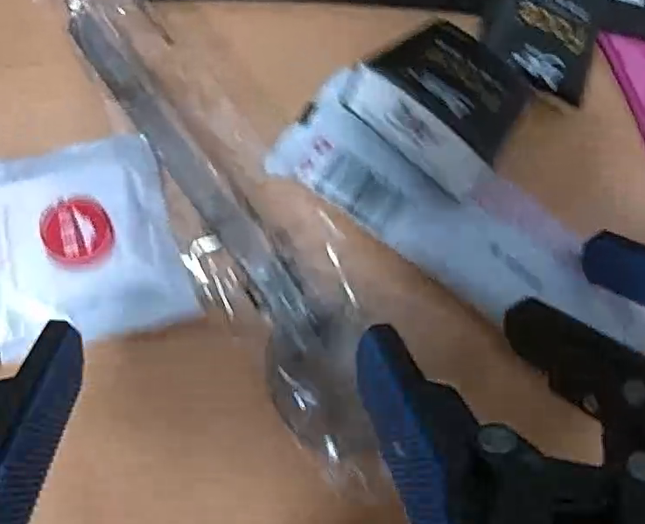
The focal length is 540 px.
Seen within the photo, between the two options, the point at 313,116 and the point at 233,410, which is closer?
the point at 233,410

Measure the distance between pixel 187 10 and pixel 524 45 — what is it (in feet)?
0.425

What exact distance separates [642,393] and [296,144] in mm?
123

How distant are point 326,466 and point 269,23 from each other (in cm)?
15.4

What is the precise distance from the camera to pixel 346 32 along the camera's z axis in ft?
0.635

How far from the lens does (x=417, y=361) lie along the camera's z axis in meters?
0.157

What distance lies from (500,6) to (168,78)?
128 mm

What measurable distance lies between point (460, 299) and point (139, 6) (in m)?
0.155

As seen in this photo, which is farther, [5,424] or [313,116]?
[313,116]

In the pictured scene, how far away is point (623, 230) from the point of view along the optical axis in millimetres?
195

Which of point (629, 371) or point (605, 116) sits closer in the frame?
point (629, 371)

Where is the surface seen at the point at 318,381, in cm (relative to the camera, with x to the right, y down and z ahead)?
(0.0, 3.3, 14.8)

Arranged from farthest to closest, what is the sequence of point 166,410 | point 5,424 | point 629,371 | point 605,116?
point 605,116, point 166,410, point 629,371, point 5,424

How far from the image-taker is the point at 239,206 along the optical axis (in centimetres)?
15.9

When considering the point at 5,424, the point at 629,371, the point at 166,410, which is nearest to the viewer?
the point at 5,424

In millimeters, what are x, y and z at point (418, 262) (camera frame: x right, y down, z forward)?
(29, 0, 160)

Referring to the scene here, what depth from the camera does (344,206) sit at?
6.33 inches

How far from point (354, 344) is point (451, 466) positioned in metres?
0.074

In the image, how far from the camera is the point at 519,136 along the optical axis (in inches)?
7.73

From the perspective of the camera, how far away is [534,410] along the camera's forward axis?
0.160 m

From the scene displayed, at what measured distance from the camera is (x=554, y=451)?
157 mm

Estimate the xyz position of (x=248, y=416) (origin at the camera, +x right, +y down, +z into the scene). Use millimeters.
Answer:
(-18, 42, 140)

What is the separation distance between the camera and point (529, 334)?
0.144 m
